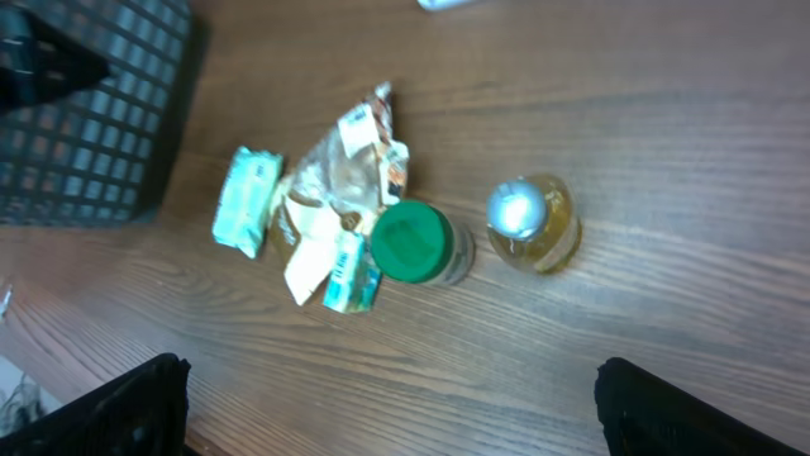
The side of the gripper that the bottle located at x=535, y=229 is on is the right.
